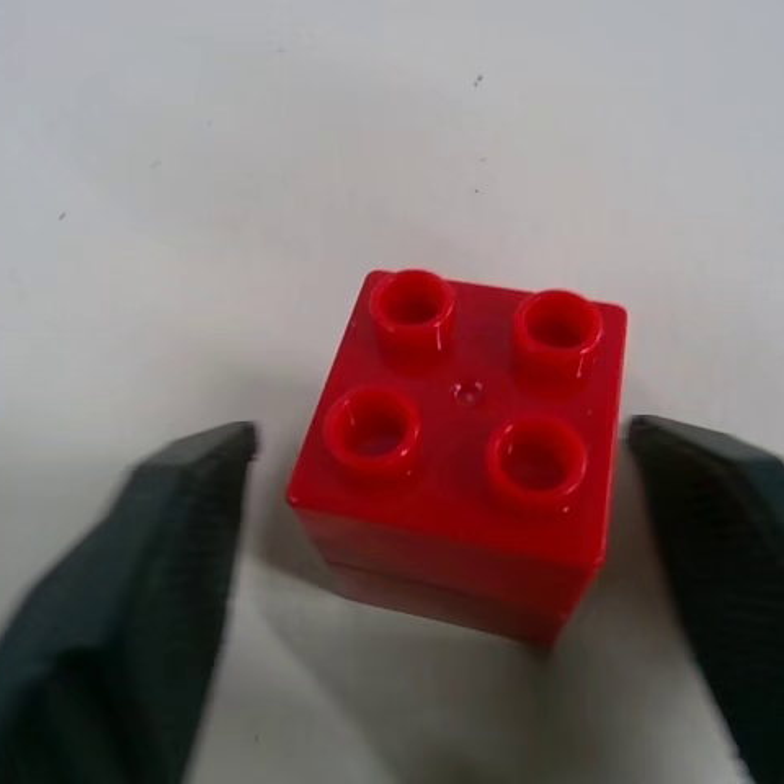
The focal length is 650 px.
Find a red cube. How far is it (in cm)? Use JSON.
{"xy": [464, 449], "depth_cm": 7.5}
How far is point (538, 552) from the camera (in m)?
0.068
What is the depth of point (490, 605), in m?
0.086
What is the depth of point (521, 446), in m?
0.073
